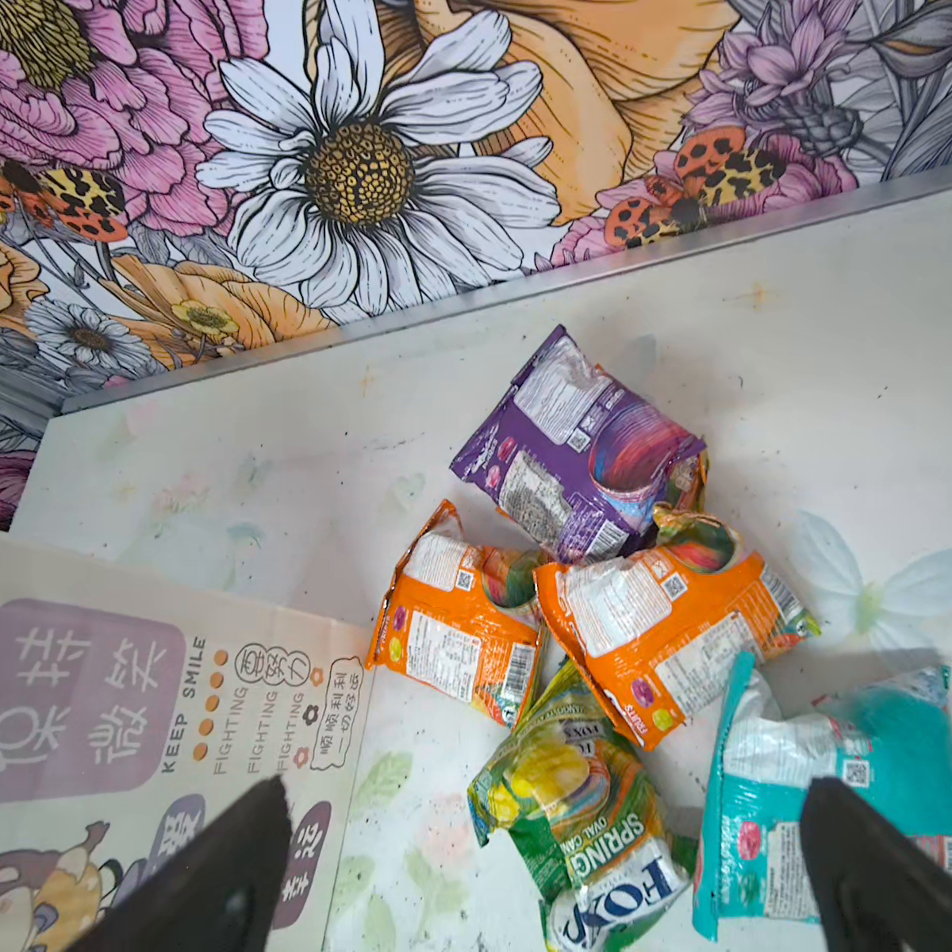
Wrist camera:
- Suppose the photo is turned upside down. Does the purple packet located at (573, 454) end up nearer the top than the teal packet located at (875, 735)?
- No.
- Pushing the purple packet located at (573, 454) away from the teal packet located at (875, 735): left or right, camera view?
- Left.
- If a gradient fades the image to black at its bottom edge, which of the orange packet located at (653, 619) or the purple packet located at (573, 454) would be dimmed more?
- The orange packet.
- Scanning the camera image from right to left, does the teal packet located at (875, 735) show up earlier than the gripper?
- Yes.
